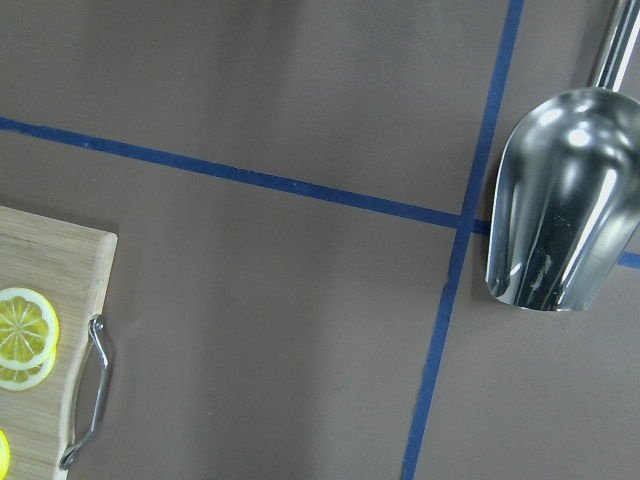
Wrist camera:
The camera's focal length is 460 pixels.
Judging by eye, pixel (x=283, y=315) is 344 mm from the camera.
Pixel (x=339, y=30) has a depth from the camera of 337 mm.
Straight-line distance, pixel (x=188, y=424) to pixel (x=23, y=225): 192 mm.
Pixel (x=23, y=225) has a depth from the camera of 339 mm.
In camera coordinates, pixel (x=542, y=452) has a depth of 332 mm.
The straight-line distance between pixel (x=339, y=30) and pixel (x=33, y=251) is 276 mm.
